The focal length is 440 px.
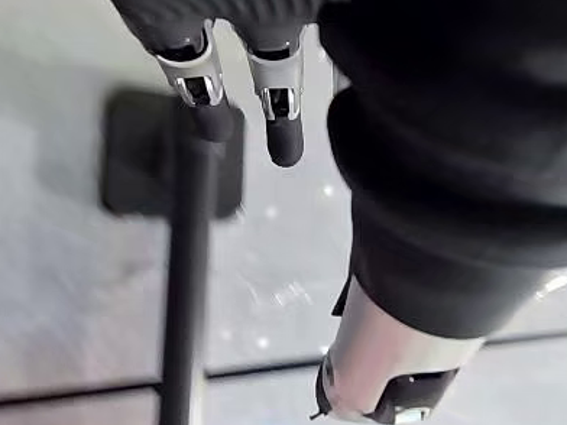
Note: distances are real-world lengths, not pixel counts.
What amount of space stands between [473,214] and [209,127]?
103 millimetres

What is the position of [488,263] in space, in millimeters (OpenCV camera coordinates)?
(31, 8, 63)

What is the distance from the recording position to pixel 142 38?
10.7cm

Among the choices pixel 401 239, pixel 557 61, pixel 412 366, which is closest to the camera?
pixel 557 61

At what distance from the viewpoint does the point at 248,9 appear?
8.7 cm

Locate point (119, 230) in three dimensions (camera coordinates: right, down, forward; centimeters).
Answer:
(-6.1, 0.7, 17.6)

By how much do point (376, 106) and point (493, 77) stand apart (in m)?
0.016

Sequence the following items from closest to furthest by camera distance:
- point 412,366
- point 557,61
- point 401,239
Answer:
point 557,61 → point 401,239 → point 412,366

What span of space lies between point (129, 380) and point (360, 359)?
0.352ft

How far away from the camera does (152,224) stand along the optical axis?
0.592 ft

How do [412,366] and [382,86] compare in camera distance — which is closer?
[382,86]

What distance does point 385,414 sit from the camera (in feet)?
0.361

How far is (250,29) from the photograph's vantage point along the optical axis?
97 millimetres

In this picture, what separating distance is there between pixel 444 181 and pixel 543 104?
0.052 feet

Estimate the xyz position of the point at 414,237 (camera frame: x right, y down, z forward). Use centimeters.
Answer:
(2.1, 0.4, 6.7)

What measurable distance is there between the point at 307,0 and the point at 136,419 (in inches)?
6.17

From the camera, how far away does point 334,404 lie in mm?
119

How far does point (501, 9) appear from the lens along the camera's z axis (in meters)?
0.046

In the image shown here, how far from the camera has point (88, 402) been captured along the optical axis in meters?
0.166

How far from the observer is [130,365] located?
17.2 centimetres

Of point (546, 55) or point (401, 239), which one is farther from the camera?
point (401, 239)
